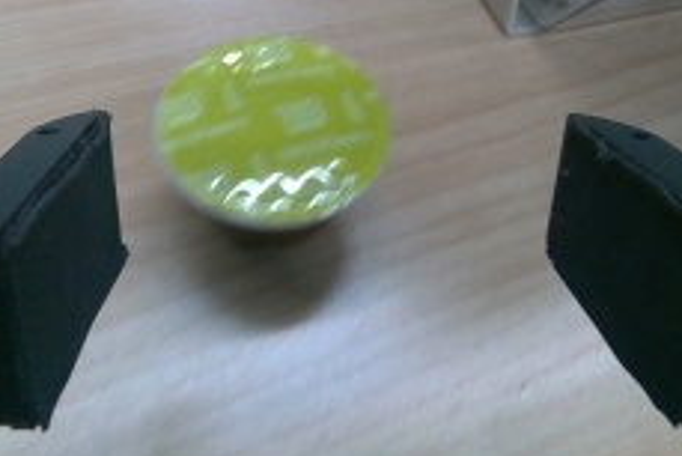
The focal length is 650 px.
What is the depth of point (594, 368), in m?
0.157
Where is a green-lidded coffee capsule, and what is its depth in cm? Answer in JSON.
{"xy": [272, 132], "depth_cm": 14.6}
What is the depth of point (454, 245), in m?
0.173
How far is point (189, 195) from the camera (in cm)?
13.8
